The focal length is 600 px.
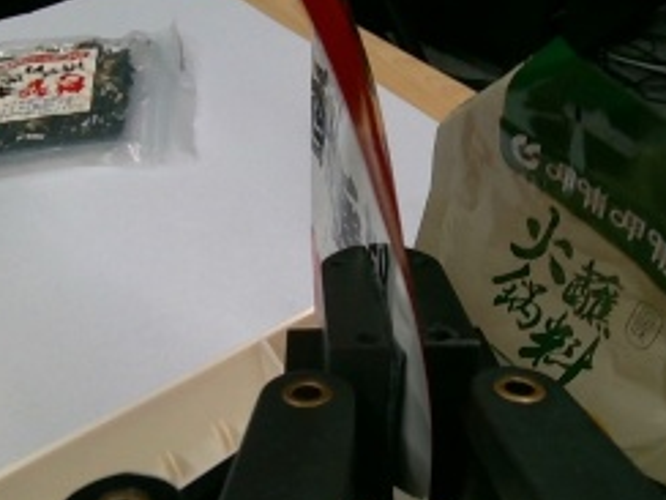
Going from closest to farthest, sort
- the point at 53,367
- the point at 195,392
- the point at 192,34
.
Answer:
the point at 195,392, the point at 53,367, the point at 192,34

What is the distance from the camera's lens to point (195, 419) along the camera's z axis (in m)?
0.242

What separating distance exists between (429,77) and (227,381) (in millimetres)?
359

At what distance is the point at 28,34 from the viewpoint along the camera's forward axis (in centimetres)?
57.4

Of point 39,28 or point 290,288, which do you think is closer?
point 290,288

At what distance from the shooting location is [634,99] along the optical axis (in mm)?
140

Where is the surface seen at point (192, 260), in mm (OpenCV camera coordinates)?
(-83, 7, 349)

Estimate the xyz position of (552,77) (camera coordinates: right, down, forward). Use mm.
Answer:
(60, -47, 164)

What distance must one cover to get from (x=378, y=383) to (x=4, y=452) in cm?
25.7

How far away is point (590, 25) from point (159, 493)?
187.0 cm

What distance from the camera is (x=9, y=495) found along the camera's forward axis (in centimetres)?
20.8

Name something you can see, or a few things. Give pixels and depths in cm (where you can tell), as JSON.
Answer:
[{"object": "thin red packet", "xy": [342, 132]}, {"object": "bin", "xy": [20, 471], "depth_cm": 20.6}]

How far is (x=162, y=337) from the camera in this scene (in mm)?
310

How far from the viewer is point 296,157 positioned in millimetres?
417

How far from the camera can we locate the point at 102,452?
22.3cm

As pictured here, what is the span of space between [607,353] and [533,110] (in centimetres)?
7.9

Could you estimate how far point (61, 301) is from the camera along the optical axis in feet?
1.082

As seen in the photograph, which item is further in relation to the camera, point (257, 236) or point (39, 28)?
point (39, 28)
